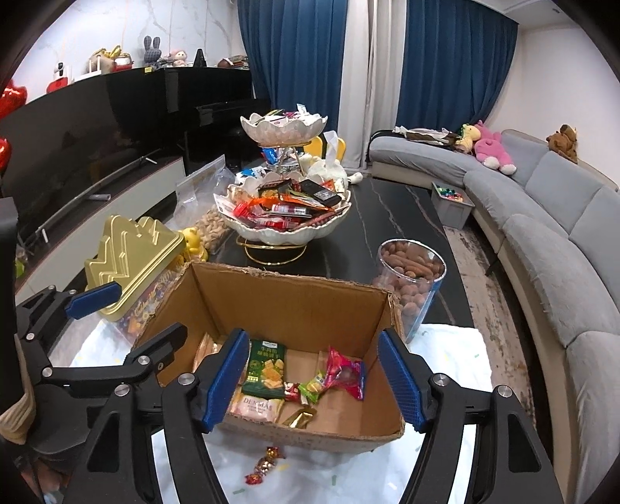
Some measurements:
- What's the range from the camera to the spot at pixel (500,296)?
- It's 0.954 m away.
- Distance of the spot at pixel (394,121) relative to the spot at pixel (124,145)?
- roughly 2.389 m
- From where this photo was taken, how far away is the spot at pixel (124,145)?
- The depth is 1.059 m.
